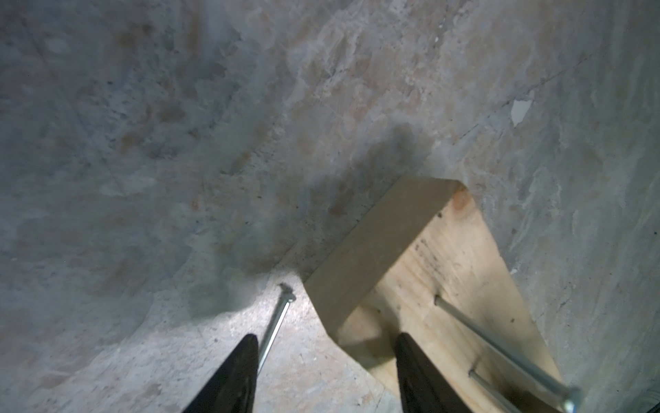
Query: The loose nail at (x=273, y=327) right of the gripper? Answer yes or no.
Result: no
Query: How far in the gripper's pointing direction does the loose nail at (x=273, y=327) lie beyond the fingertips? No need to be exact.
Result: 2 cm
